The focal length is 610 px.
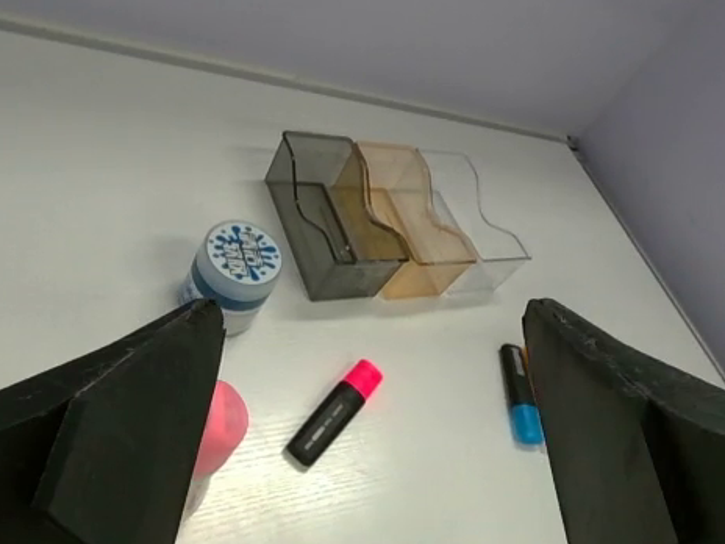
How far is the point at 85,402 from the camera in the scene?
8.8 centimetres

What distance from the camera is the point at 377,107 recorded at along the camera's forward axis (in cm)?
82.2

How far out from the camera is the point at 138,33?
0.682 meters

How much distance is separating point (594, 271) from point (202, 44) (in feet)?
1.894

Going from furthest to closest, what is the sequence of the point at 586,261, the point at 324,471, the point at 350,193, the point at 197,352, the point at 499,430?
the point at 586,261, the point at 350,193, the point at 499,430, the point at 324,471, the point at 197,352

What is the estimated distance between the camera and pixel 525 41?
85.6 cm

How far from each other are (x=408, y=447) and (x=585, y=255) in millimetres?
447

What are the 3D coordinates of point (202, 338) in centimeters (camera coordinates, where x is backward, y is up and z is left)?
(-13.6, -1.4, 3.5)

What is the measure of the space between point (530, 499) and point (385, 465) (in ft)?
0.467

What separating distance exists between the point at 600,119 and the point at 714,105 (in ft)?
0.681

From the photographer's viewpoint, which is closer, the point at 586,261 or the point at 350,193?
the point at 350,193

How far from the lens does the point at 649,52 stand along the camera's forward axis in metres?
0.947

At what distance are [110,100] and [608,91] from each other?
0.789m

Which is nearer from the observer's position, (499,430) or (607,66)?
(499,430)

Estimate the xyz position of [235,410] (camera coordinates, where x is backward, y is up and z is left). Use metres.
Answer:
(-0.327, -0.072, 0.066)

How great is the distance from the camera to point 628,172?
3.252ft

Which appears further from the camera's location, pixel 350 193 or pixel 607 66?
pixel 607 66

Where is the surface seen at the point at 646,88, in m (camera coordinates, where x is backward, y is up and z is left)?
(-0.967, 0.302, -0.468)

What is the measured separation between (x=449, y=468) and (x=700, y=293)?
57.6 centimetres

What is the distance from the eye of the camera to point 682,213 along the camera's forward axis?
2.982 ft

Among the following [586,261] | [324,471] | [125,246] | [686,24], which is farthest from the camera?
[686,24]

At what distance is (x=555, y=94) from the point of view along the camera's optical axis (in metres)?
0.972

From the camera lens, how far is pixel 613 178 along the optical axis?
1.019 metres
